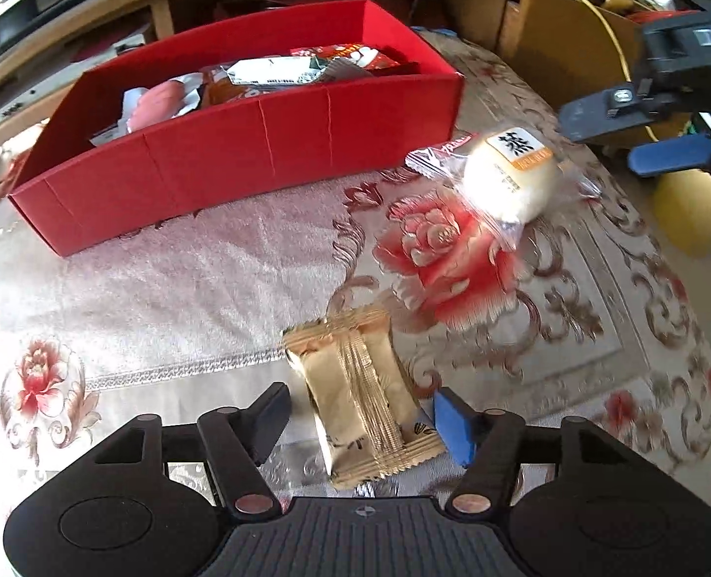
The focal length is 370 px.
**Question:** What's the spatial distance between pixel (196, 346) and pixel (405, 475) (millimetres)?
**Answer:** 117 millimetres

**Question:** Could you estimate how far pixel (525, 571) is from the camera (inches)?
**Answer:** 1.5 inches

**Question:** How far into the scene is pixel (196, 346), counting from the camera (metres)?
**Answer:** 0.171 metres

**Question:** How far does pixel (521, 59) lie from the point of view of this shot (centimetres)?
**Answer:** 36.1 centimetres

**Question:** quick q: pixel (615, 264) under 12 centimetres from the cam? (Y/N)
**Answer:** N

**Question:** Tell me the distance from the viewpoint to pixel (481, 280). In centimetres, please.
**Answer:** 19.2 centimetres

